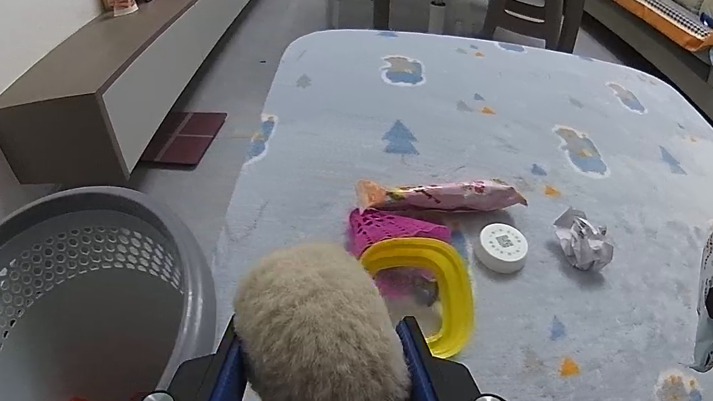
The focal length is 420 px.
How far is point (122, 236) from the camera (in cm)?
33.7
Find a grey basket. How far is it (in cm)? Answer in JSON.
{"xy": [88, 292], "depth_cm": 36.9}
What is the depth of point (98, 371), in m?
0.41
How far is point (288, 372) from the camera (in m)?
0.09
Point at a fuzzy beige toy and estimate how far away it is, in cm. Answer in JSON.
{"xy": [325, 359], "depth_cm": 9.0}
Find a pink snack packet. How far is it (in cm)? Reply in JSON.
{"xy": [486, 194], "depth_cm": 29.3}
